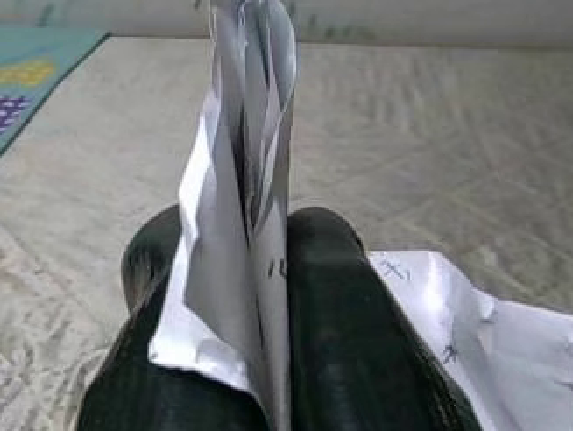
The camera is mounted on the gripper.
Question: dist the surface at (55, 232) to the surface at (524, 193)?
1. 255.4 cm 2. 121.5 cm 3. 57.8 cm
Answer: 3. 57.8 cm

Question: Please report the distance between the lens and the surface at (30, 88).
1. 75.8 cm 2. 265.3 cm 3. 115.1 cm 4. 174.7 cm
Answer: 3. 115.1 cm

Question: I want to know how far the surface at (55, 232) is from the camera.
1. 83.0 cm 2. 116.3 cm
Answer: 1. 83.0 cm

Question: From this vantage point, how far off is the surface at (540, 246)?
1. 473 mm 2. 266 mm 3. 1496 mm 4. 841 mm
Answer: 4. 841 mm

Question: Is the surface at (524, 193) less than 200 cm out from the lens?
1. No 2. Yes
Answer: 2. Yes

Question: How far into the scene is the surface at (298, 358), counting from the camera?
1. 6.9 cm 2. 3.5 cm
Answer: 1. 6.9 cm

